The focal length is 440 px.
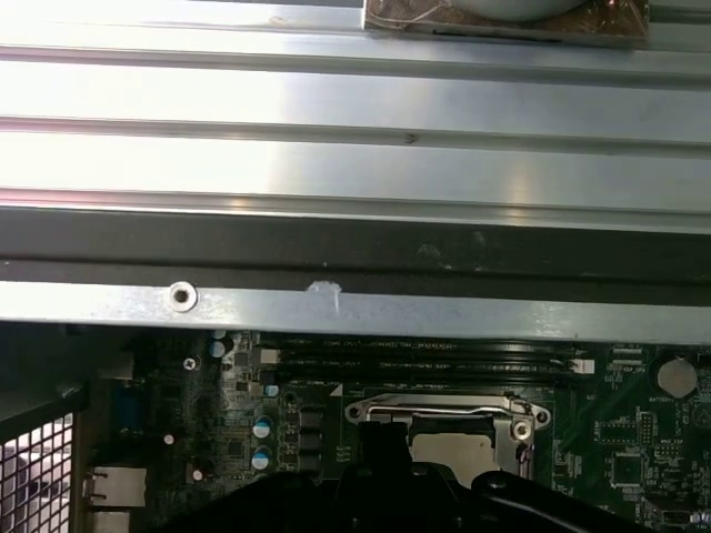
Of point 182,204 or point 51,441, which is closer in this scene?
point 51,441

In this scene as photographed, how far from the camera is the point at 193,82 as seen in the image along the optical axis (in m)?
0.244

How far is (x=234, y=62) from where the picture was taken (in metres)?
0.245

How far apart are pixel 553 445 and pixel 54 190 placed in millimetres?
298

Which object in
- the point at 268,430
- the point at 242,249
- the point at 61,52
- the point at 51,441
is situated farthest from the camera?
the point at 61,52

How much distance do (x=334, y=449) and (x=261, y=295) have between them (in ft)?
0.552

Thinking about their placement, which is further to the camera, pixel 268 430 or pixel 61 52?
pixel 61 52

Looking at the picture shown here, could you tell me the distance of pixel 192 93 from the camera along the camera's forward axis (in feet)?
0.800

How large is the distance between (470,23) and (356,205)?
11.7 centimetres

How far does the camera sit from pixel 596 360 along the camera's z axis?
22.2 centimetres

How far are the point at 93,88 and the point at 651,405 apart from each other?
0.341m

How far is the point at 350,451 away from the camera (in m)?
0.217

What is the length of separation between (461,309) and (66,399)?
0.562 feet

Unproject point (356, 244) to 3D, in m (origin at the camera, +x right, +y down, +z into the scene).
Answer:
(0.001, -0.004, 0.070)

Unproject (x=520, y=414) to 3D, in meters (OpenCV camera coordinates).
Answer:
(0.083, 0.071, 0.216)

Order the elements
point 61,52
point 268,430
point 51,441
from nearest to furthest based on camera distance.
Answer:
point 51,441, point 268,430, point 61,52

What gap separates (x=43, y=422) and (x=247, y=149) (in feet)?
0.525

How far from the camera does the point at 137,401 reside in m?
0.212

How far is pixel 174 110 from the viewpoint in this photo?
0.243 meters

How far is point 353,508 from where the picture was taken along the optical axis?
99mm

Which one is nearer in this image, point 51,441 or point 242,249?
point 242,249

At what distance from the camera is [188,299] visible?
71 mm

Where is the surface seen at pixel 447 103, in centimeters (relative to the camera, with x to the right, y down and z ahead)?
(5.3, -9.5, 24.8)
